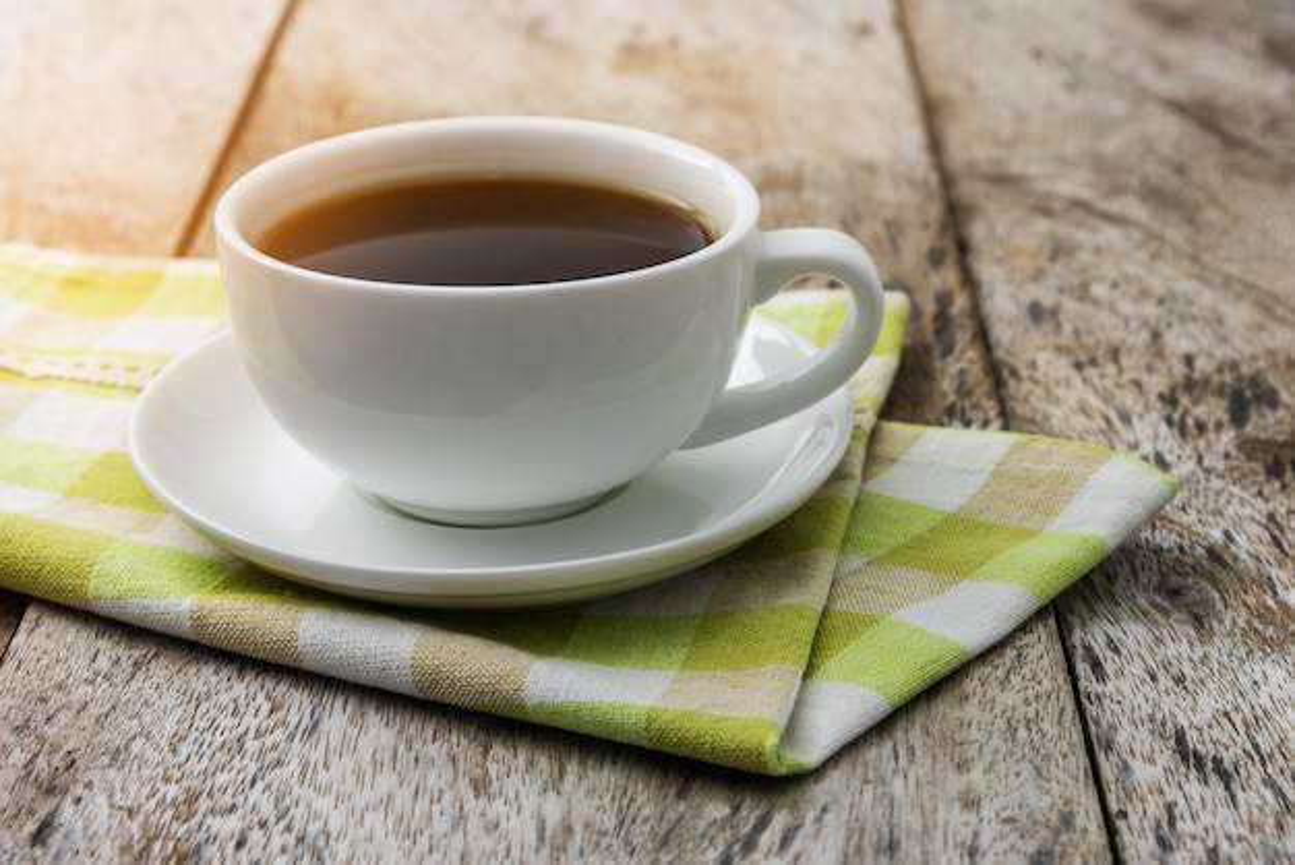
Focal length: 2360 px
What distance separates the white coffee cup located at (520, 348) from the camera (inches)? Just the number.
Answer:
16.1
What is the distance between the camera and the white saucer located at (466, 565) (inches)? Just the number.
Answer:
17.0
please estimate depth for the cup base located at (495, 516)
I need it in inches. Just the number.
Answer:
17.5
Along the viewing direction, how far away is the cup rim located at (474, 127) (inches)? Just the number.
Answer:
18.9
